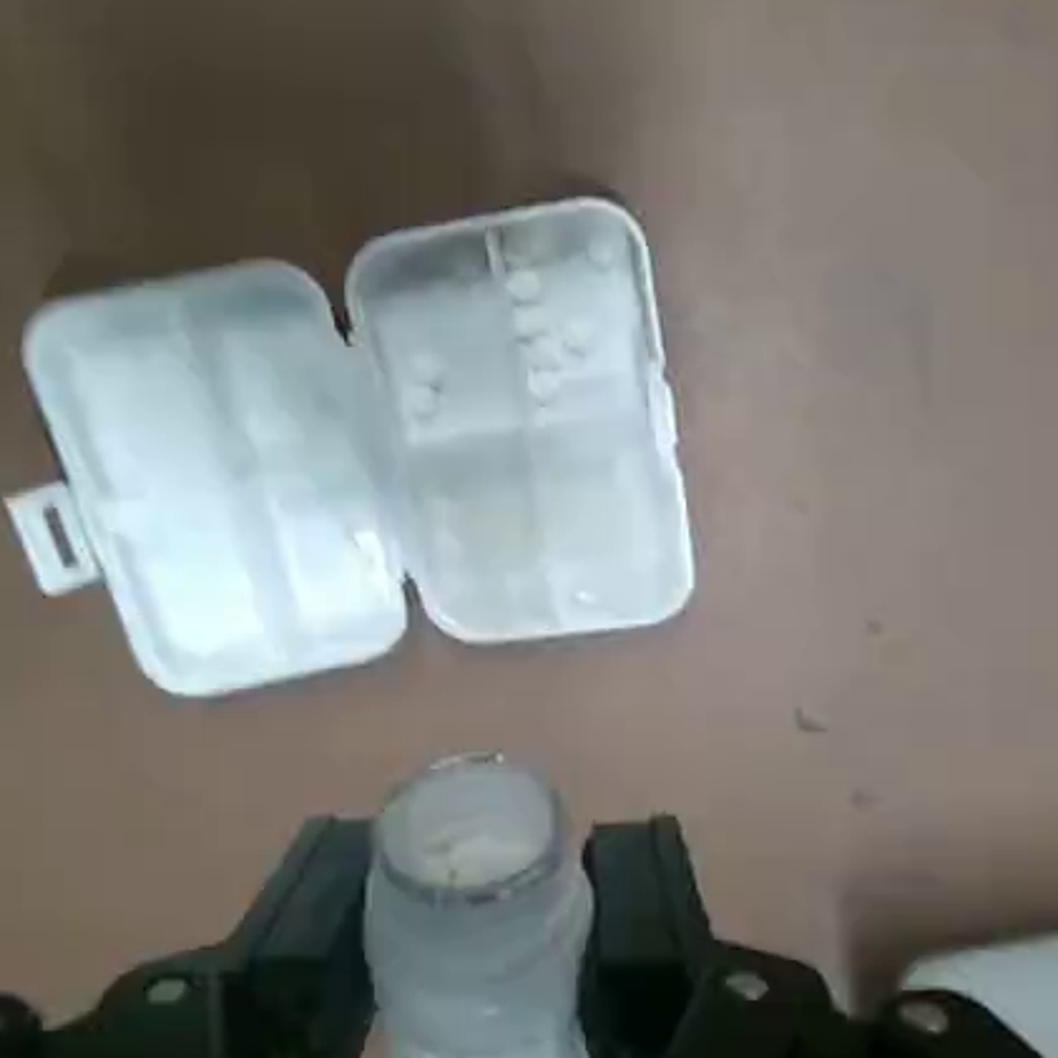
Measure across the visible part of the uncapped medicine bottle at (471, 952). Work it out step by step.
Physical span ≈ 2.6 cm
Edges: (365, 952), (584, 952)
Apparent span = 584 − 365 = 219 px
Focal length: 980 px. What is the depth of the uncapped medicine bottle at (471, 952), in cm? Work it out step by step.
Depth = focal length × physical span ÷ apparent span = 980 × 2.6 ÷ 219 = 11.6 cm
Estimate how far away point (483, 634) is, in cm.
27.1
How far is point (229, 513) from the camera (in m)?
0.26
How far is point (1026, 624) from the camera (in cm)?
28.6
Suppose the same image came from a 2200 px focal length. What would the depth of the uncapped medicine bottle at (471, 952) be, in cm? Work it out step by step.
Depth = focal length × physical span ÷ apparent span = 2200 × 2.6 ÷ 219 = 26.1 cm
